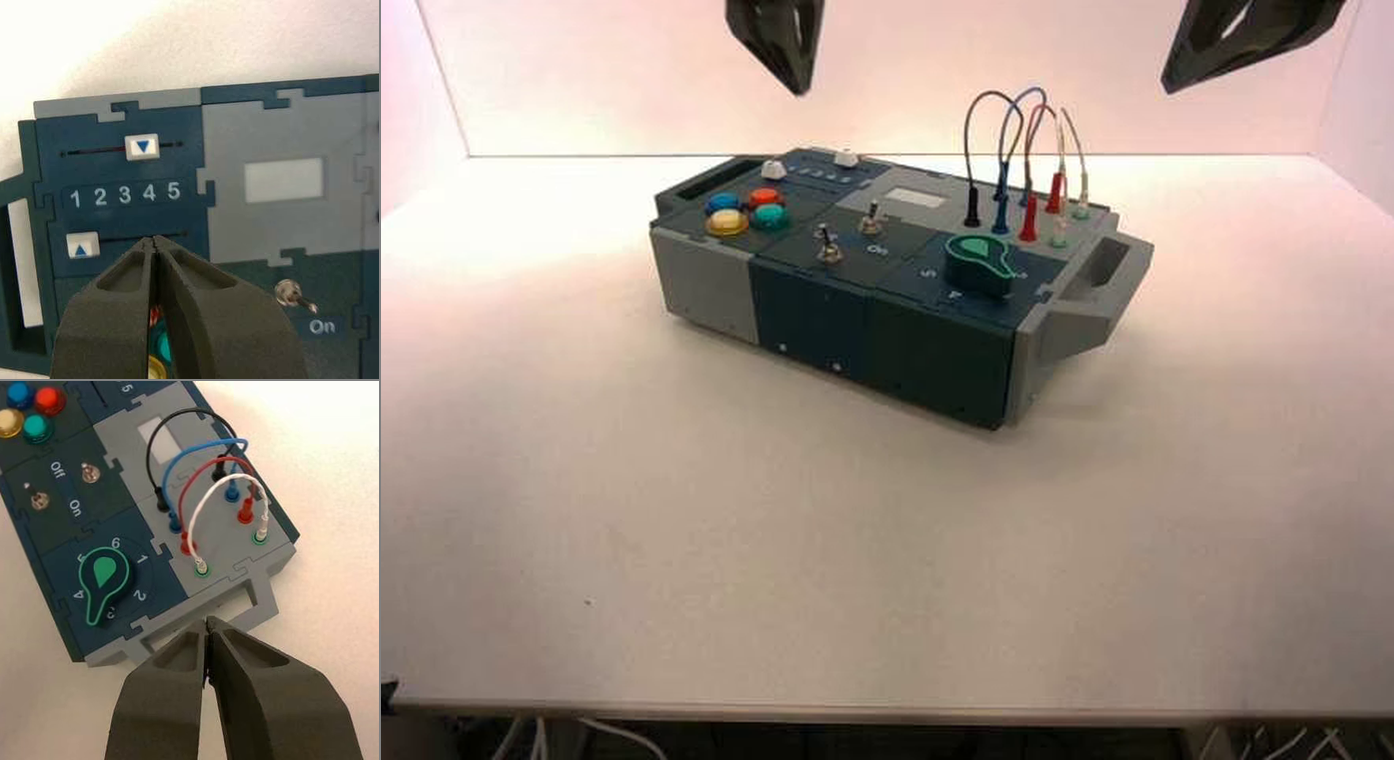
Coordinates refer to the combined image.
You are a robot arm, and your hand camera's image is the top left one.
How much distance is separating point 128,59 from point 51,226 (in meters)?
0.155

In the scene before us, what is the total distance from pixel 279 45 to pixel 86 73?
16.1 centimetres

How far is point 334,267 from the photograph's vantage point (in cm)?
23.7

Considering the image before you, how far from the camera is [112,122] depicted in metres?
0.198

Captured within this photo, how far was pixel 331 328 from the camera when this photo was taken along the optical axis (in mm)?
243

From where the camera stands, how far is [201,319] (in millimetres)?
77

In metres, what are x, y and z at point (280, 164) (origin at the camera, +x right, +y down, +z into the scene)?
(0.054, -0.015, 0.222)

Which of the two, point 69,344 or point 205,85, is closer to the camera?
point 69,344

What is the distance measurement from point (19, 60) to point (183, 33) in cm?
13.6

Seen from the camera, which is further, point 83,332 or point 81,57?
point 81,57

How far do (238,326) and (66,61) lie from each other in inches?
10.20

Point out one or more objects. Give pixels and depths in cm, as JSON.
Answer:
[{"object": "top slider", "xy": [143, 148], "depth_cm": 19.5}]

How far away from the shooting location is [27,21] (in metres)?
0.257

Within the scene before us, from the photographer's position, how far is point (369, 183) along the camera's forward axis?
233mm

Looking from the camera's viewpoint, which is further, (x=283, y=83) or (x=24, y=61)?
(x=24, y=61)

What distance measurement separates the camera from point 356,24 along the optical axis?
12.18 inches

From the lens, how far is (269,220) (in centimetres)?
22.5

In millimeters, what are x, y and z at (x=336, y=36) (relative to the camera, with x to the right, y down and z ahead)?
(120, -127, 307)
